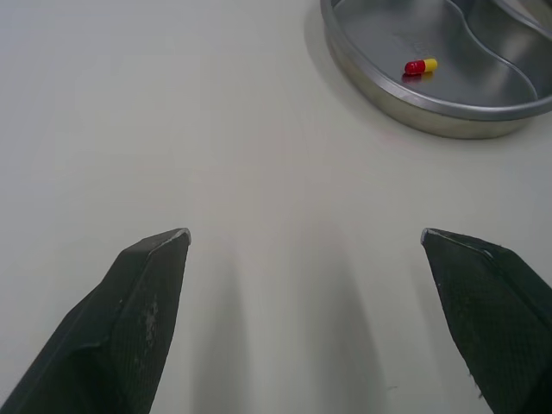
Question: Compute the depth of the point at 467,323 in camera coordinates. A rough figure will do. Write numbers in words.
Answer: Eight centimetres.

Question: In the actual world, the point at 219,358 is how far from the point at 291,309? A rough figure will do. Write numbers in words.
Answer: Three centimetres.

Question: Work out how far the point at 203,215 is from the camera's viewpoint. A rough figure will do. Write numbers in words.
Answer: Fifteen centimetres.

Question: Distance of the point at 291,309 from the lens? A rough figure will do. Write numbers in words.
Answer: Thirteen centimetres.

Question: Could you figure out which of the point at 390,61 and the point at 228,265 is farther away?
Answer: The point at 390,61.

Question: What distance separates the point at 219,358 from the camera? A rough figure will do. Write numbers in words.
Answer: Twelve centimetres.

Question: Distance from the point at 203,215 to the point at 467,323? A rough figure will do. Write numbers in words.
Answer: Eleven centimetres.

